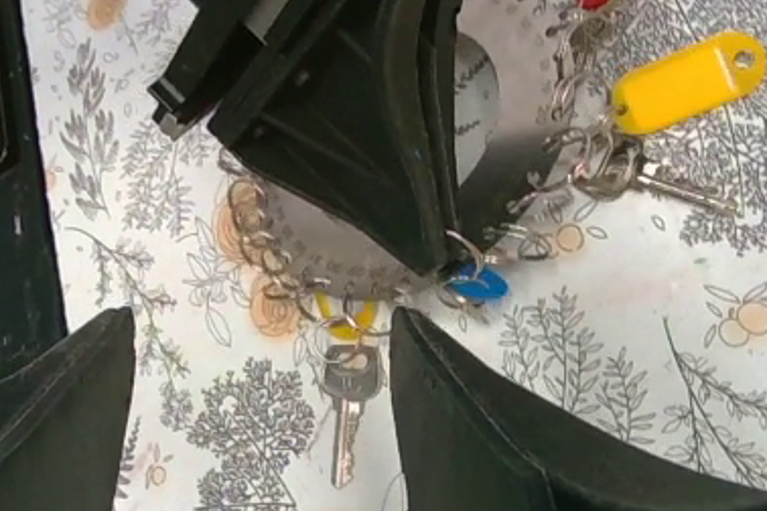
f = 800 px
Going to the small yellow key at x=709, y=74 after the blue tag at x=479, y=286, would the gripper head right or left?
Right

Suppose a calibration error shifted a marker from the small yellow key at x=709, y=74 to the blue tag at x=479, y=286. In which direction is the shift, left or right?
Left

